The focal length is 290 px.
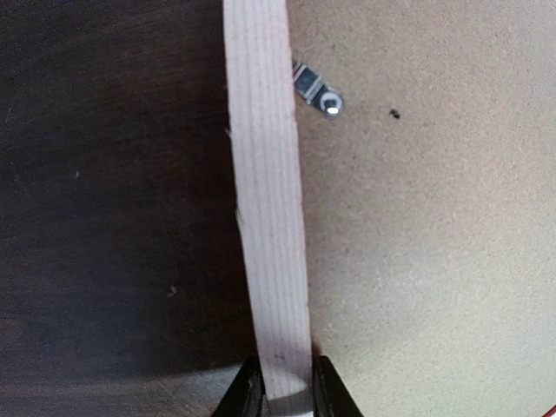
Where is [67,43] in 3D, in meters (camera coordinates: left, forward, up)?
(0.074, 0.070, 0.058)

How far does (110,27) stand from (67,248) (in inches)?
2.97

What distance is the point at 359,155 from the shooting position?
8.7 cm

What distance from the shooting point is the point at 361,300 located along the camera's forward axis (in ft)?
0.31

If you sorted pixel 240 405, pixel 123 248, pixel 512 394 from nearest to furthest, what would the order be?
pixel 240 405, pixel 123 248, pixel 512 394

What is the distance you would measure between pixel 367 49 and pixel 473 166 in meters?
0.06

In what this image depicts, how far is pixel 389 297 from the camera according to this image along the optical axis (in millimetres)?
97

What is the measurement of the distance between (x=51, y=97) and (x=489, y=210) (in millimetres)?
162

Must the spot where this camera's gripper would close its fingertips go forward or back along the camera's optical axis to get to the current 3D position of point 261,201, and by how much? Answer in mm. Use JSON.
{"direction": "back", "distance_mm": 20}

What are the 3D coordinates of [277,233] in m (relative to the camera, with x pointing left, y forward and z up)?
(0.002, 0.075, -0.004)

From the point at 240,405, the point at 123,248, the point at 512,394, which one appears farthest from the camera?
the point at 512,394

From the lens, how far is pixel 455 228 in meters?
0.10

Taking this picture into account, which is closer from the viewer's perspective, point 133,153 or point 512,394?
point 133,153

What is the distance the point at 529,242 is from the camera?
10.3cm

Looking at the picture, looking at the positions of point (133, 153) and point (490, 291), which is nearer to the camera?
point (133, 153)

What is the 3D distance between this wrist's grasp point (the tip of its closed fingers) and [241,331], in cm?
2.2

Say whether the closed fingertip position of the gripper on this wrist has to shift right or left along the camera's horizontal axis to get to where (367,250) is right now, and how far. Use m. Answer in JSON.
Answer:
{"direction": "right", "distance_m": 0.025}

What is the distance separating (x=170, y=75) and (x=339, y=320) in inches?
3.76

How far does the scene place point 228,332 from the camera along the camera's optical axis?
0.10m

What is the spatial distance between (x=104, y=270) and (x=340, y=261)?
0.257 ft

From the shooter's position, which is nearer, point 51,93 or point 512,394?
point 51,93

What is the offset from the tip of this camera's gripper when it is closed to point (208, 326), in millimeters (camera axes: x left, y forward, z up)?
(28, 2, 15)

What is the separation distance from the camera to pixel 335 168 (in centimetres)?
8.7

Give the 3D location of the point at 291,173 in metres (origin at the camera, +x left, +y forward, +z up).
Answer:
(-0.001, 0.073, 0.010)

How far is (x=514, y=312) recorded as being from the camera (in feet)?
0.36

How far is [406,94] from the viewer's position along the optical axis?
8.6cm
